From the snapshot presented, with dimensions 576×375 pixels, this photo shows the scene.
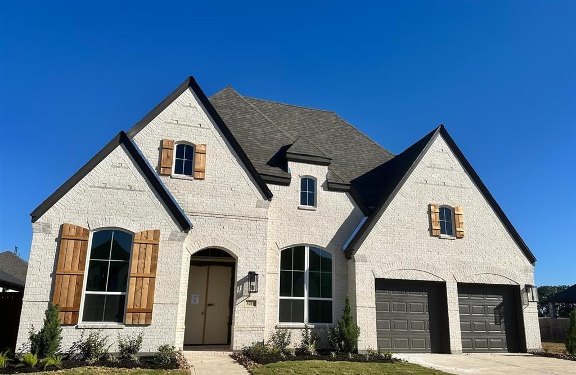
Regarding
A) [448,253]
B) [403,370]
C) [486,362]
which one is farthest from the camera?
[448,253]

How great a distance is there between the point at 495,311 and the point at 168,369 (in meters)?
12.3

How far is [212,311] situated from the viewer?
14.9 metres

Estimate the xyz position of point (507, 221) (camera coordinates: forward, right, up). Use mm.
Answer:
(16781, 8805, -1345)

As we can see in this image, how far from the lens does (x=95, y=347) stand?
10.9m

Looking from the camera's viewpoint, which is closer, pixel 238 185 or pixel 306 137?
pixel 238 185

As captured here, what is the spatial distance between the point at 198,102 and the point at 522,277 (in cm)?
1404

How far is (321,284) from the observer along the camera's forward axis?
14664 millimetres

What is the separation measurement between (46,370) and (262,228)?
23.0ft

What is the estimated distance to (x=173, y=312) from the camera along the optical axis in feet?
39.1

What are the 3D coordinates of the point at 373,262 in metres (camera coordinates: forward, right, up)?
(14.73, 3.03, -2.63)

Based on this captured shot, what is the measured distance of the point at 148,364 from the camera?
34.7 ft

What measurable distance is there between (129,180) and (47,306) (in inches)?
157

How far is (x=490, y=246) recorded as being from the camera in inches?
645

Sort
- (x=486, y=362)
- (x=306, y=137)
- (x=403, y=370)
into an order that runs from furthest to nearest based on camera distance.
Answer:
(x=306, y=137) > (x=486, y=362) > (x=403, y=370)

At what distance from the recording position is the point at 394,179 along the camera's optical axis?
1662 centimetres

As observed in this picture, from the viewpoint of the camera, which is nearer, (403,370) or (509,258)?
(403,370)

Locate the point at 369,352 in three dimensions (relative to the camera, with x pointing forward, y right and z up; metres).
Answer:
(13.26, 2.60, -5.24)

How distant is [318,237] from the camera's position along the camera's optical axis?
590 inches

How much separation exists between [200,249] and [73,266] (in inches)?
142

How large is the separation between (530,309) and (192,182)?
13.5m

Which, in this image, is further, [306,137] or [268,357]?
[306,137]

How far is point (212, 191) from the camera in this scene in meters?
13.9
